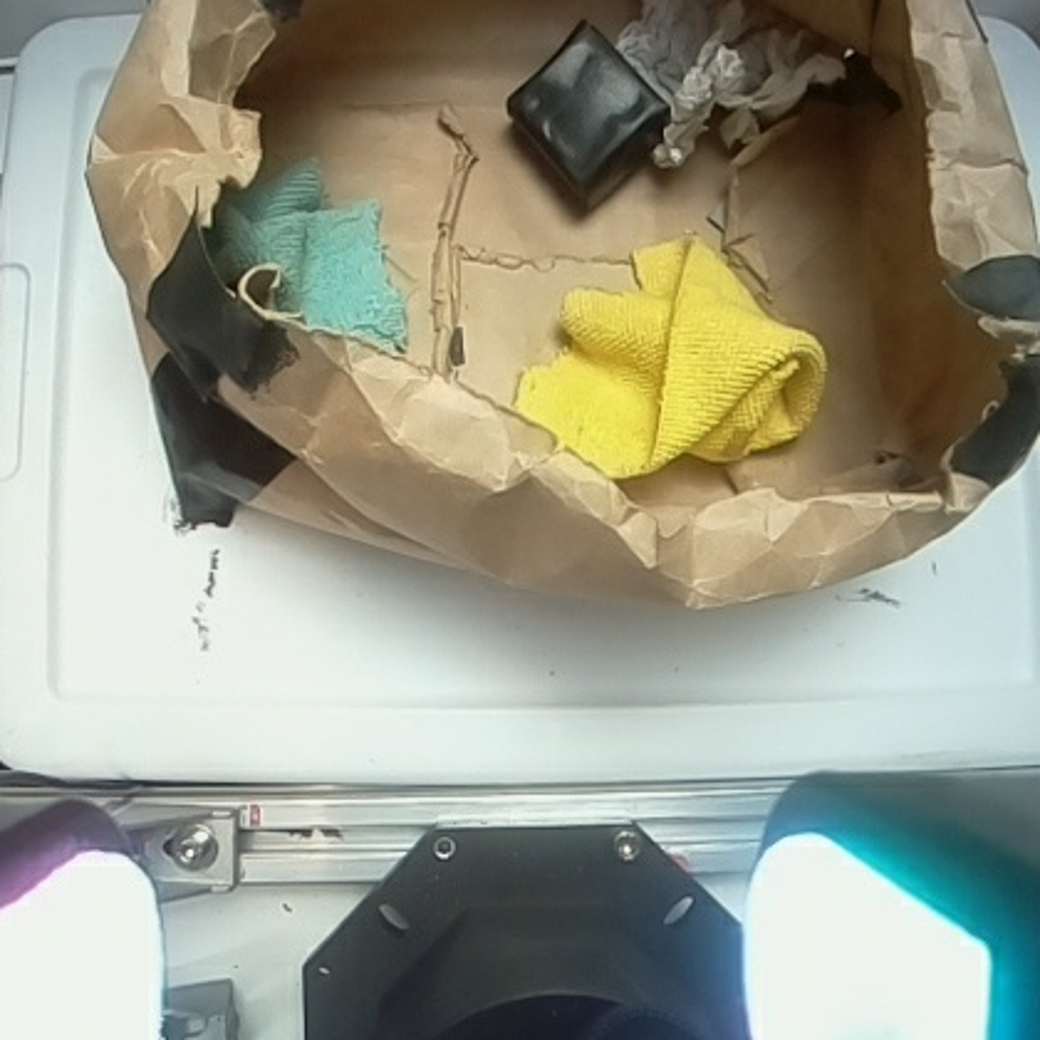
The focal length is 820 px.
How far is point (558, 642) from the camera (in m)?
0.283
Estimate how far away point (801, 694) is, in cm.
28.2
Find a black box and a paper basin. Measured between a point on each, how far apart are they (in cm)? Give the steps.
Black box: pixel (585, 107), depth: about 27.8 cm
Paper basin: pixel (417, 439), depth: about 18.1 cm
Difference across the image: about 14.3 cm
Depth difference = 27.8 - 18.1 = 9.7 cm
Straight-line distance = sqrt(difference across the image^2 + depth difference^2) = sqrt(14.3^2 + 9.7^2) = 17.3 cm
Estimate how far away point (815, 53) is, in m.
0.255
